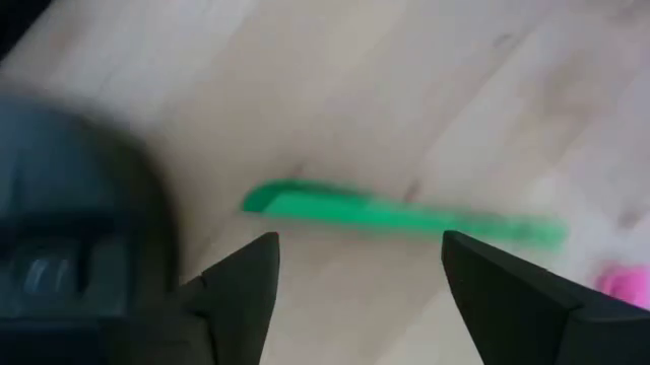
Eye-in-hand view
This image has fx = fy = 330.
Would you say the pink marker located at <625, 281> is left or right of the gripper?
Looks like right.
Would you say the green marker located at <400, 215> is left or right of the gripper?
Looks like right.
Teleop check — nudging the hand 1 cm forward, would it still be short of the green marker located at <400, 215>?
yes
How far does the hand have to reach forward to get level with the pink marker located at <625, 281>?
Looks like 2.1 cm.
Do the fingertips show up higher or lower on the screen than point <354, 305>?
In the image, the fingertips appear higher than point <354, 305>.
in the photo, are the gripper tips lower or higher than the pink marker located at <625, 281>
The gripper tips are higher in the photo.
